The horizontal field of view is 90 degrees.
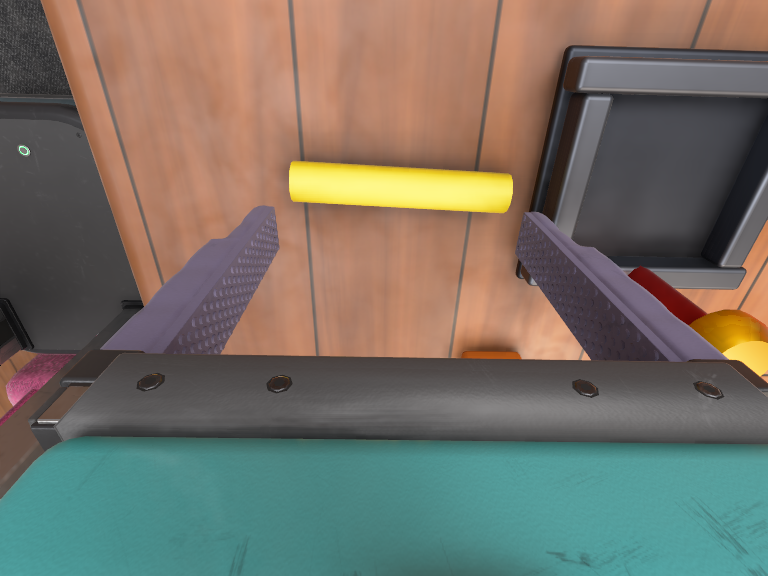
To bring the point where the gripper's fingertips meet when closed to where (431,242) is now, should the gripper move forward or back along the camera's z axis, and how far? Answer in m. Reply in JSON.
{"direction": "forward", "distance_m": 0.039}

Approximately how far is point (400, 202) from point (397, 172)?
0.052ft

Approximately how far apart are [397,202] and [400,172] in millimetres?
16

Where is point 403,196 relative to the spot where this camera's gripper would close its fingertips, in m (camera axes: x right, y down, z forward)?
(0.003, -0.019, 0.002)

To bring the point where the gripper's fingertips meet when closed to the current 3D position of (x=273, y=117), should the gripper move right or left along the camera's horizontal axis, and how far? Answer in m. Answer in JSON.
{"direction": "left", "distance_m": 0.068}

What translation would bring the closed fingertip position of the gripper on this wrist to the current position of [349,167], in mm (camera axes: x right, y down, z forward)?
(-26, -34, 1)

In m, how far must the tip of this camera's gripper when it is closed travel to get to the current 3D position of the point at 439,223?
0.043

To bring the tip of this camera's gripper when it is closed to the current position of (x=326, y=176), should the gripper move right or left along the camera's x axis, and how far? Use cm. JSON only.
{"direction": "left", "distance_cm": 3.8}

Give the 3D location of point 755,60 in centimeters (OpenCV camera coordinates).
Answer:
(18.3, -11.2, 18.9)

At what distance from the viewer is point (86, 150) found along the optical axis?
2.298 feet

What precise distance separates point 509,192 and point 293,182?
0.116 meters

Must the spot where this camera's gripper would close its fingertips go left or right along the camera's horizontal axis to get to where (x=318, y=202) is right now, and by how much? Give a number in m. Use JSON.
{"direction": "left", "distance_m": 0.045}

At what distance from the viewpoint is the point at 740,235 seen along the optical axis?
21.6 centimetres

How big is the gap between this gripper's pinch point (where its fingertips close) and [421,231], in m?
0.039

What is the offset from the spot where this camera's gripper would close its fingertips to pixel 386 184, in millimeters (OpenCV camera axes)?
(-7, -24, 0)

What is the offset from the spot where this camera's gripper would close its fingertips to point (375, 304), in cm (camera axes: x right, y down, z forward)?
(-1.4, 4.2, 6.2)

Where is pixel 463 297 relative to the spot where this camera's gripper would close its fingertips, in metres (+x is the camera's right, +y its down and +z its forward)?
(0.047, 0.037, 0.060)

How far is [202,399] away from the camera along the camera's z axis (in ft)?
0.226

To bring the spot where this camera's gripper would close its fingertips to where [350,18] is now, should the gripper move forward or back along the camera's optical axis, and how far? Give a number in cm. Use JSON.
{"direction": "back", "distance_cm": 2.0}

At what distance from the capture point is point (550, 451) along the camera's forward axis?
0.061 meters
